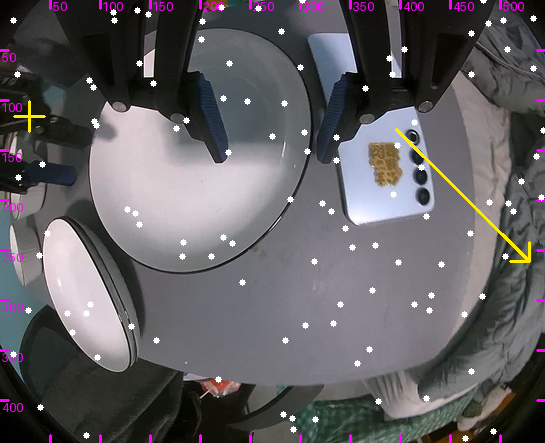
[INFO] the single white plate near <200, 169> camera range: 133 mm.
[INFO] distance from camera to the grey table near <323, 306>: 133 mm.
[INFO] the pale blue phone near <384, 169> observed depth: 118 mm.
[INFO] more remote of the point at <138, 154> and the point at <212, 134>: The point at <138, 154>.
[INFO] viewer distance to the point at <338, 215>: 128 mm.
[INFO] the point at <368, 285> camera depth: 128 mm.
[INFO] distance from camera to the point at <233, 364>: 145 mm.
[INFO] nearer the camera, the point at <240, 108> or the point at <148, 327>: The point at <240, 108>.
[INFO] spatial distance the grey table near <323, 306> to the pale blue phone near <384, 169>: 100 mm.
